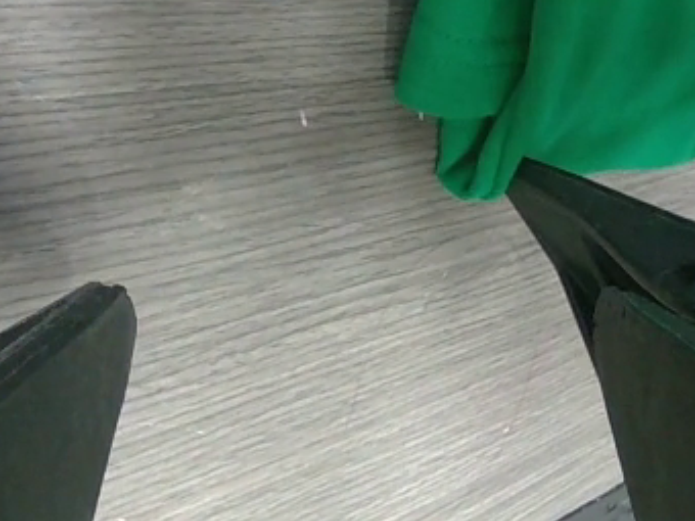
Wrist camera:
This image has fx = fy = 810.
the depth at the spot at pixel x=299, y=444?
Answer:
8.6 in
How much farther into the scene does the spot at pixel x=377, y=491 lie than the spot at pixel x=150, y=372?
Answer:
2.5 in
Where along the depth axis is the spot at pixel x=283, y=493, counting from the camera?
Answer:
8.7 in
